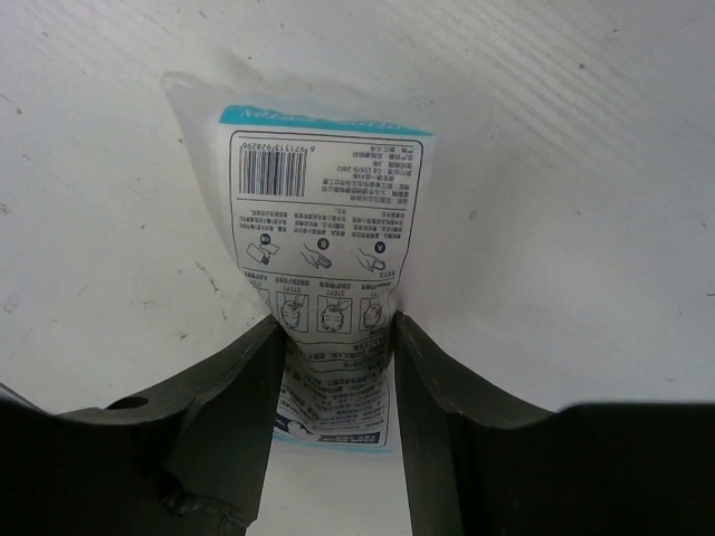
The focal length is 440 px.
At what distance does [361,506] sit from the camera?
8.93 inches

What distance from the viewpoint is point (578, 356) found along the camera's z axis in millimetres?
172

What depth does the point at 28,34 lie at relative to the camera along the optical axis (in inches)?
6.45

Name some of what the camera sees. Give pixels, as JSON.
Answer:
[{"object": "clear blue-and-white printed packet", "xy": [325, 191]}]

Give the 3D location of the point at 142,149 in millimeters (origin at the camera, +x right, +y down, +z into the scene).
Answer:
(-86, -50, 173)

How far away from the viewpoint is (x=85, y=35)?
160 mm

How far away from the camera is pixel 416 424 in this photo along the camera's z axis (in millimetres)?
84

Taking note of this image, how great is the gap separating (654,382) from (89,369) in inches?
10.33

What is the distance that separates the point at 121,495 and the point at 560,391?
17.1cm

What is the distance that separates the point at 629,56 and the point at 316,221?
0.107 metres

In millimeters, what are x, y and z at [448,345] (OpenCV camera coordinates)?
(37, 29, 180)

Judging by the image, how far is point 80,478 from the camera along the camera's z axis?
4.4 cm

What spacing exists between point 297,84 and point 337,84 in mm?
14

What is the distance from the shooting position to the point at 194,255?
0.187 metres

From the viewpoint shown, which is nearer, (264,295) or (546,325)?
(264,295)

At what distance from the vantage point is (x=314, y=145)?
117 millimetres

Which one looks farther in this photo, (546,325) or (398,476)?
(398,476)

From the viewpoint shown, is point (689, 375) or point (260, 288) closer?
point (260, 288)
